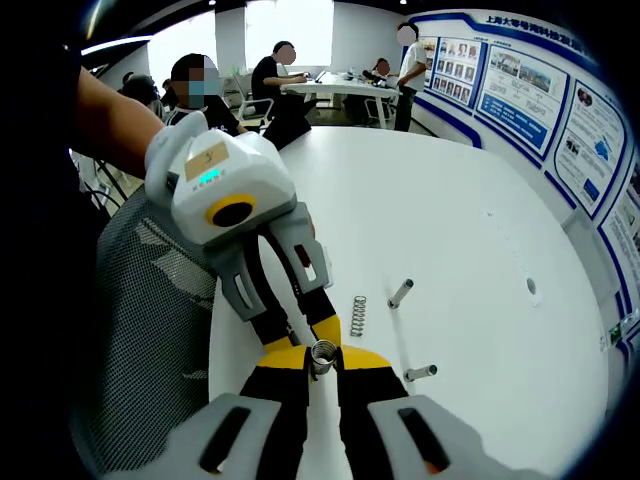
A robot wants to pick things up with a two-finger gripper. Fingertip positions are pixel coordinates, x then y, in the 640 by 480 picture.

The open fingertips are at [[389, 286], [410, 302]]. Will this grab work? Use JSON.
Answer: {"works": true}

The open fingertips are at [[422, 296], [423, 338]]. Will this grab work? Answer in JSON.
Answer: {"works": false, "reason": "misses"}

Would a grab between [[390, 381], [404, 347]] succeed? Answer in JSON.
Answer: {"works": false, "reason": "misses"}

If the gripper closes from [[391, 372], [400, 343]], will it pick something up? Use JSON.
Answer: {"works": false, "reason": "misses"}

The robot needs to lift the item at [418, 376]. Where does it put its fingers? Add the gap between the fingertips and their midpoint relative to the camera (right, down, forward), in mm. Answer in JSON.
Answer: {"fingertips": [[417, 360], [421, 387]], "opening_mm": 32, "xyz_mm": [104, 138, 183]}

